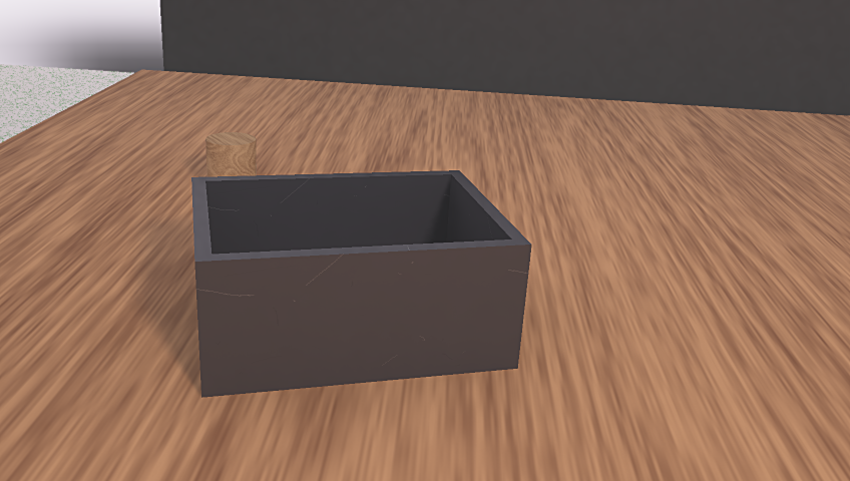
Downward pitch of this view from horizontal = 22 degrees
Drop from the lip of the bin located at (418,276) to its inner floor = 48 millimetres
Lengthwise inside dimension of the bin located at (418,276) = 111 millimetres
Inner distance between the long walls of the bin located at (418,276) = 81 millimetres
